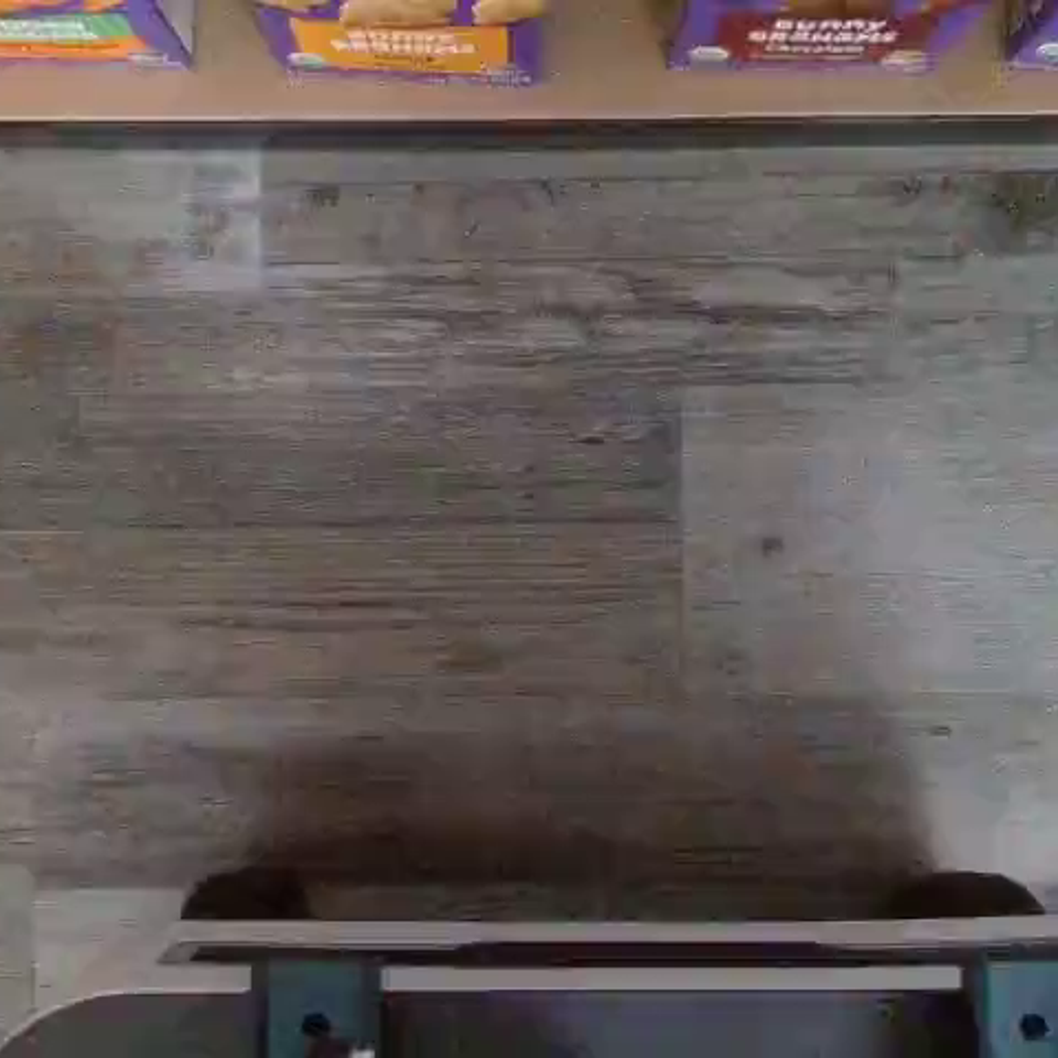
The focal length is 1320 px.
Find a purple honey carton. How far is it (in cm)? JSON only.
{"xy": [486, 42], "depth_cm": 65.7}
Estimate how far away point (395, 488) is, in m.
0.80
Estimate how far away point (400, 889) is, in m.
0.80
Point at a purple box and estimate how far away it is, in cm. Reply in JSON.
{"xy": [721, 34], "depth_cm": 66.3}
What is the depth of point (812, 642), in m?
0.79
